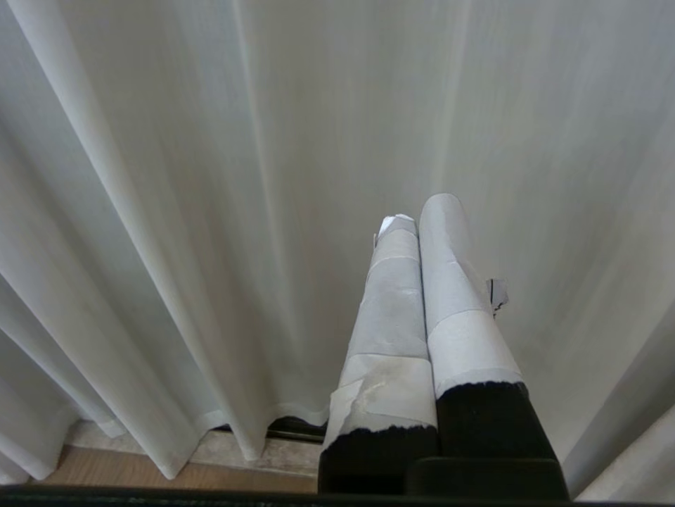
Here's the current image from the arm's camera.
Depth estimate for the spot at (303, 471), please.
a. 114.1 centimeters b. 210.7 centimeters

a.

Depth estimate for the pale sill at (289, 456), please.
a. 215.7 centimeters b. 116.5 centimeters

b.

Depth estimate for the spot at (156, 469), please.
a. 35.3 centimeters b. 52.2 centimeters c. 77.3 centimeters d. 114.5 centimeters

d.

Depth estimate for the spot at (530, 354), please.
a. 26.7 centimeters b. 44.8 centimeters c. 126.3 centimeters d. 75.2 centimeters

d.

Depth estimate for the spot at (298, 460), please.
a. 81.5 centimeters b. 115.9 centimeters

b.

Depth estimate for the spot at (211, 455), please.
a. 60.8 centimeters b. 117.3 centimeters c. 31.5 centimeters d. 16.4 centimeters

b.

